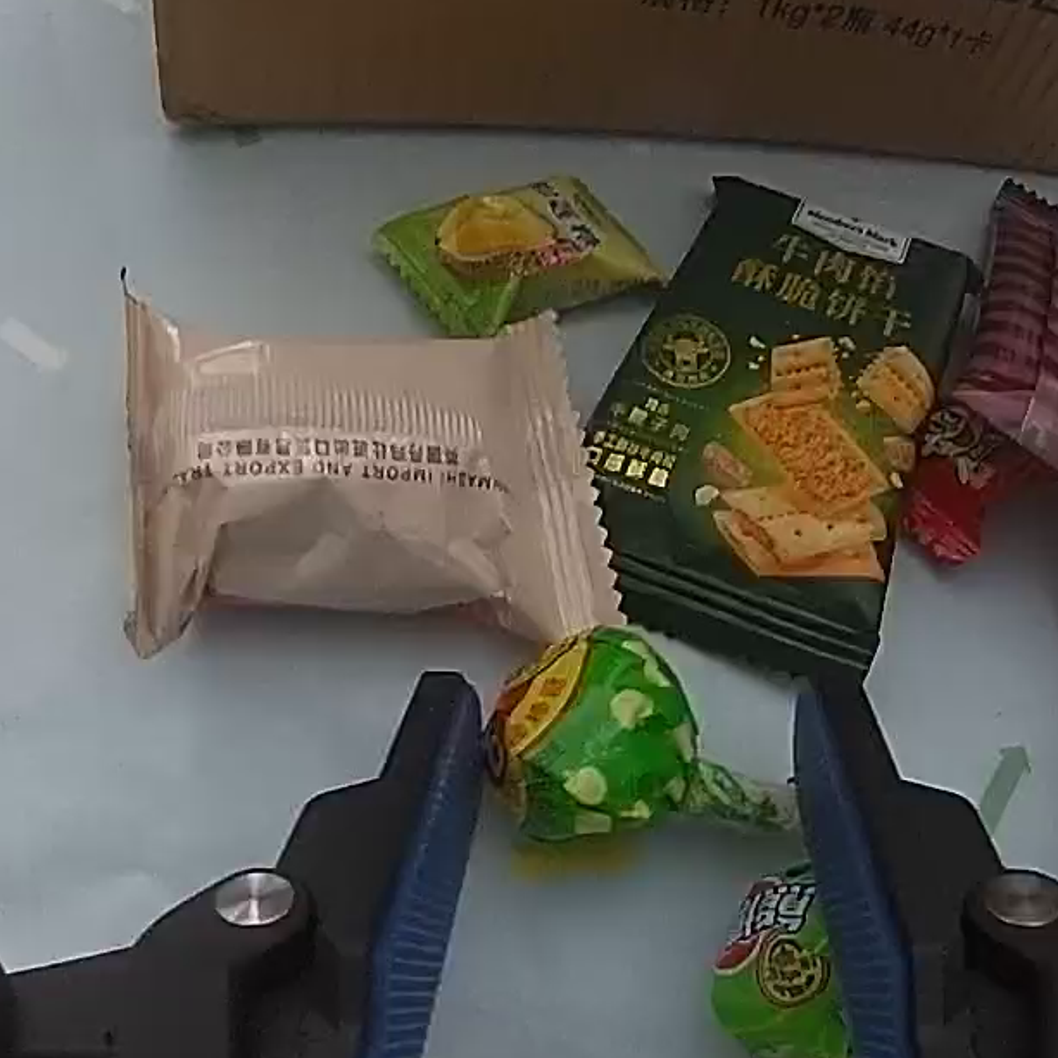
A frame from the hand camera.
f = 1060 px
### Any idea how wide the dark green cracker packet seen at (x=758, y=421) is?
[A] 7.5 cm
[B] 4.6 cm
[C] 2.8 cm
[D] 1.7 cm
B

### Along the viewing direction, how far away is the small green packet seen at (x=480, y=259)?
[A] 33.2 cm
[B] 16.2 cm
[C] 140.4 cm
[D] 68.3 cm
B

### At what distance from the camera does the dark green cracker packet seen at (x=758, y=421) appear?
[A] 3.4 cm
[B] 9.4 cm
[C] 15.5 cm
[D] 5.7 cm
C

